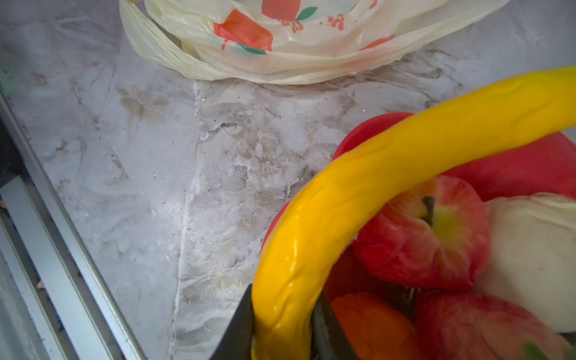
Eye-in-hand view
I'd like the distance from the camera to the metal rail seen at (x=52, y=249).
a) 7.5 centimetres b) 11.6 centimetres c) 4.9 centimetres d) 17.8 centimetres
d)
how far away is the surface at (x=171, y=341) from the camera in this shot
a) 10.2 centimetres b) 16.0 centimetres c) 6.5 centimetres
b)
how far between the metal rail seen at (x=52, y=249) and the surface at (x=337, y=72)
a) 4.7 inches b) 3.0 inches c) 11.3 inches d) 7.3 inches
c)
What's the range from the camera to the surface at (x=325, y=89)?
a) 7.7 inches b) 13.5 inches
a)
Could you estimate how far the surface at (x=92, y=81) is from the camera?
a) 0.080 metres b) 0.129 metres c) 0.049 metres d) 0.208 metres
d)
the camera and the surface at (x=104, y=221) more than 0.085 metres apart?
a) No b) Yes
b)
